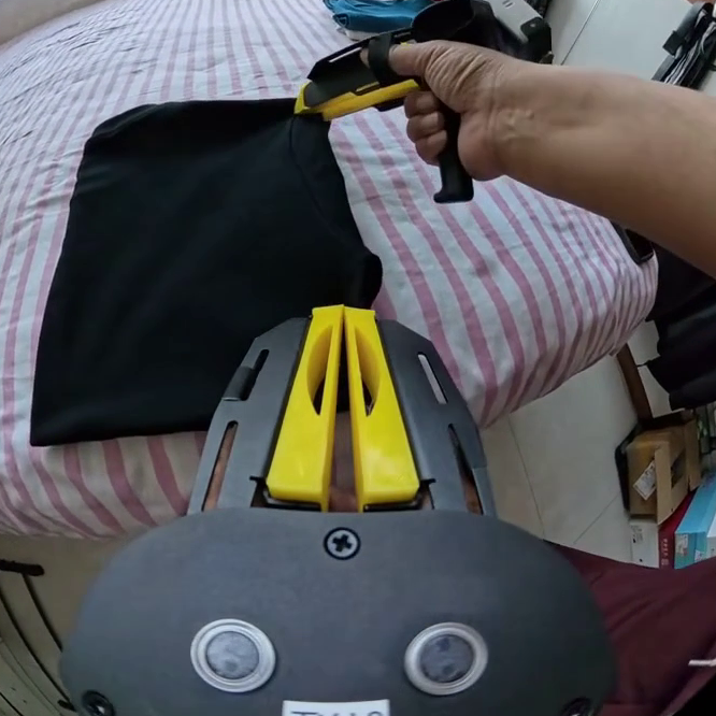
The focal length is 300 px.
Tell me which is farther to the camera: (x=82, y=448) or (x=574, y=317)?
(x=574, y=317)

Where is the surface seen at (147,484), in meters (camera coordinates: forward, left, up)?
(0.176, 0.146, -0.097)

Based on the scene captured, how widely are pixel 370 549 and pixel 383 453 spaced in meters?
0.026

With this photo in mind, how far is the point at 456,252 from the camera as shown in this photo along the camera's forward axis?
281 millimetres

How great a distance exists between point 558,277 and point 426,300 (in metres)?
0.180

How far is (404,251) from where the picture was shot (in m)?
0.270

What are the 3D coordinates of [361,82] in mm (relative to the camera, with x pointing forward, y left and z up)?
(185, -8, 227)

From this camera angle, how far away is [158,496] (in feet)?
0.590

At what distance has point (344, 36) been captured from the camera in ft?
1.378

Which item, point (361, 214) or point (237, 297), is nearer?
point (237, 297)

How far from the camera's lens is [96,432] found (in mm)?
153

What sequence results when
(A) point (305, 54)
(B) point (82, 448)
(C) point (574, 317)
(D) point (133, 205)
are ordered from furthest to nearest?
(A) point (305, 54) → (C) point (574, 317) → (D) point (133, 205) → (B) point (82, 448)

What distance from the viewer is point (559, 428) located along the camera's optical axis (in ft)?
3.386

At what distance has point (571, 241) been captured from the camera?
32.4 cm

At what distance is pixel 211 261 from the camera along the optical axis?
198mm

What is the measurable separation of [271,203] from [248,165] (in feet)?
0.209

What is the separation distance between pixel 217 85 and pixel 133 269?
1.185 feet

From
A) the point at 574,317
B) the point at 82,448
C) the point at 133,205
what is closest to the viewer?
the point at 82,448

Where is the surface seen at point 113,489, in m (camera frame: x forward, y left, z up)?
(0.169, 0.176, -0.107)

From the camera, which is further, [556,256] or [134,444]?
[556,256]

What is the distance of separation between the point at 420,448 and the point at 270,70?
0.565 meters

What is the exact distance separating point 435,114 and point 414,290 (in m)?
0.144

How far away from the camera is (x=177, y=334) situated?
0.181 m
